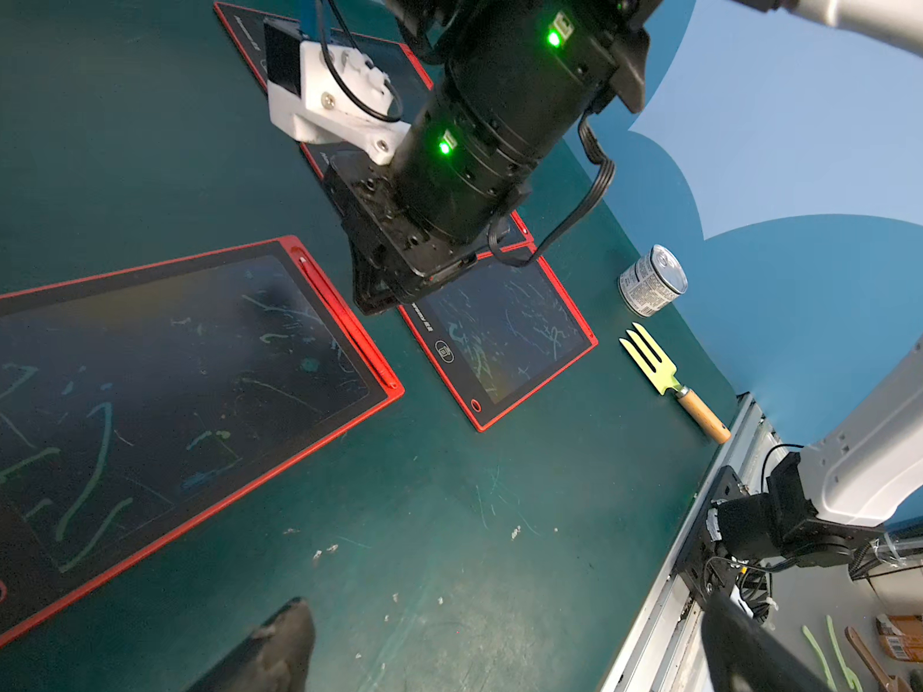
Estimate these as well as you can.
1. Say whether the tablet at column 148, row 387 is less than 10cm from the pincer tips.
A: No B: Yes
A
